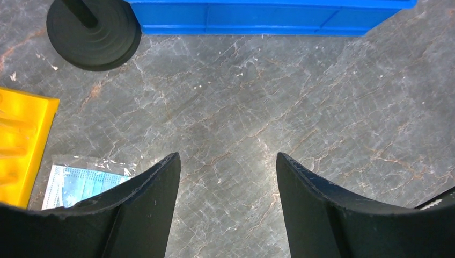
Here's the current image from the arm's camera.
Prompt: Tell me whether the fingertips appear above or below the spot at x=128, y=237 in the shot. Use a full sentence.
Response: The fingertips appear above the spot at x=128, y=237 in the shot.

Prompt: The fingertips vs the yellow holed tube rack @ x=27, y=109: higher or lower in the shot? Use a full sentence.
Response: In the shot, the fingertips appear lower than the yellow holed tube rack @ x=27, y=109.

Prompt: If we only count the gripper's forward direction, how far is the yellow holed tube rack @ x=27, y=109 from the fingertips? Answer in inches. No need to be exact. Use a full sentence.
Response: The remaining forward travel before the fingers are even with the yellow holed tube rack @ x=27, y=109 is 4 in.

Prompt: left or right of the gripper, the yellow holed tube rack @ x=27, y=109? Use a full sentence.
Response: The yellow holed tube rack @ x=27, y=109 lies to the gripper's left.

